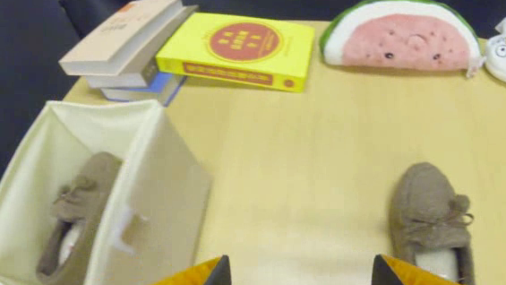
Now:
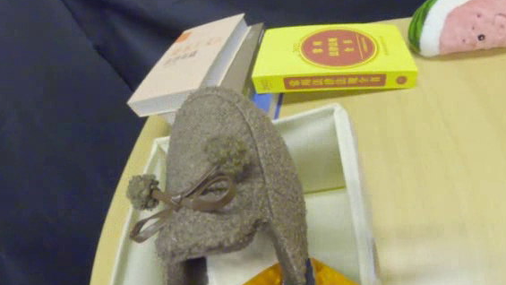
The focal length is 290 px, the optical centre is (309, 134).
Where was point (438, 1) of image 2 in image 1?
[355, 10]
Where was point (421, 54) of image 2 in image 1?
[325, 61]
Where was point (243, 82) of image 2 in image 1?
[149, 59]
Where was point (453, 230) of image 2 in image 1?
[267, 236]
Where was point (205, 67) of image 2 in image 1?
[122, 42]
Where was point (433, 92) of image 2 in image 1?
[317, 101]
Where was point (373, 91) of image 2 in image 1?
[261, 89]
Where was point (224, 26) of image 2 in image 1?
[159, 4]
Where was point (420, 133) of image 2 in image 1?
[279, 137]
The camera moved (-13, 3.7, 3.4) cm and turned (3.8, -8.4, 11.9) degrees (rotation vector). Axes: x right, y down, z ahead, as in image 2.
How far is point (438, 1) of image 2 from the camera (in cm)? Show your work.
In image 1: (355, 10)
Lens distortion: too large to triangulate
Depth by eye ≈ 43.0 cm
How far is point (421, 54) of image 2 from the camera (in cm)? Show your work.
In image 1: (325, 61)
Lens distortion: too large to triangulate
Depth by eye ≈ 49.3 cm
